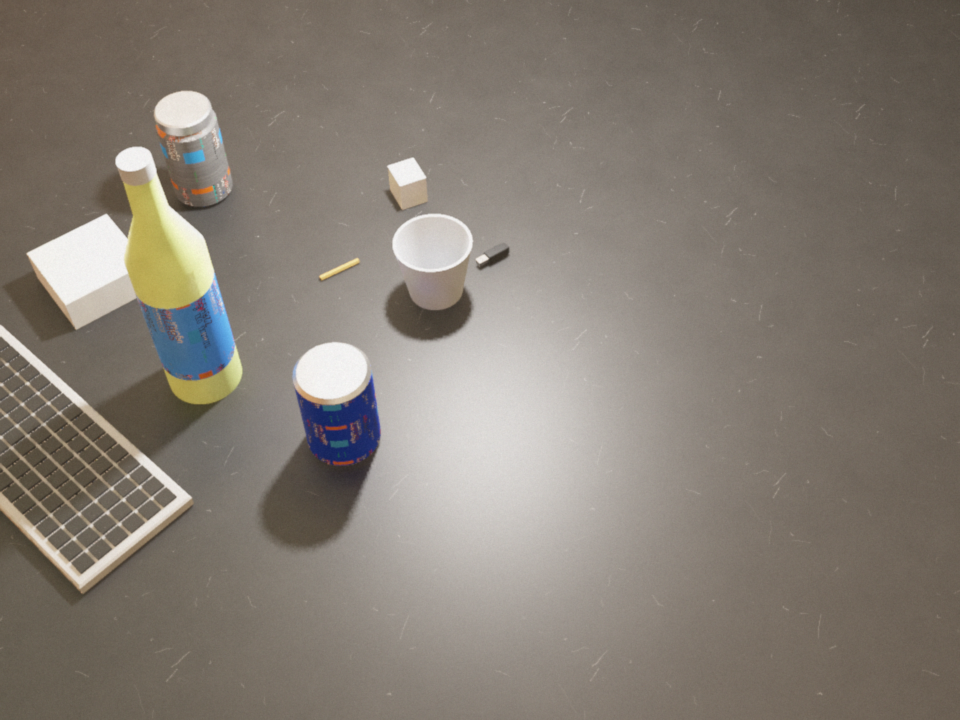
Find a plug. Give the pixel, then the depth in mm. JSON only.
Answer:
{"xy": [493, 254], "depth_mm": 1317}

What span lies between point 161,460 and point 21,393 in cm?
17.1

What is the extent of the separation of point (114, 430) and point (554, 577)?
46.5 centimetres

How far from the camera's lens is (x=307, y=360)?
3.616ft

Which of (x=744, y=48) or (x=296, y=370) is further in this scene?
(x=744, y=48)

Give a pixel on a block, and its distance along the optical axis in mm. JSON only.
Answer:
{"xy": [407, 183], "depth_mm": 1354}

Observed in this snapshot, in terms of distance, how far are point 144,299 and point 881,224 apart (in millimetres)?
825

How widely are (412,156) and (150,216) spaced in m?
0.476

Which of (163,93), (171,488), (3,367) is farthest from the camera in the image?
(163,93)

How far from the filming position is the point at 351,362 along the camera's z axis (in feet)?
3.607

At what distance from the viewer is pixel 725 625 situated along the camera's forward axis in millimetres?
1043

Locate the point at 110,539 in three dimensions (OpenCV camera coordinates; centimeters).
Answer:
(-34.5, 16.8, 109.3)

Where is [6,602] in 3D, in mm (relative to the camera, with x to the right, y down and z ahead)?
(-435, 223, 1073)

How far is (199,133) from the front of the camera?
131.2cm

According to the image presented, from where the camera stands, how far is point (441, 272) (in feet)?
4.006

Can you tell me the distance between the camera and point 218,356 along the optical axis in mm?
1170

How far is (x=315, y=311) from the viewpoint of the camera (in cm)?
128.6

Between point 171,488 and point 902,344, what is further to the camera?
point 902,344

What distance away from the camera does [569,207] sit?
4.526 ft
